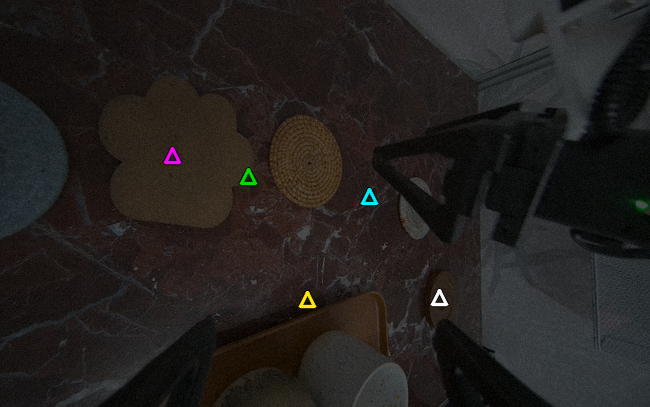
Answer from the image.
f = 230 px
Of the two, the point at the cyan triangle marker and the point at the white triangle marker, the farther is the point at the white triangle marker.
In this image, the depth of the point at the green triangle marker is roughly 24.4cm.
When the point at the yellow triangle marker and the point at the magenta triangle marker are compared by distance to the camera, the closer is the point at the magenta triangle marker.
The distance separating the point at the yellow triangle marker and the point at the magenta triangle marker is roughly 20.5cm.
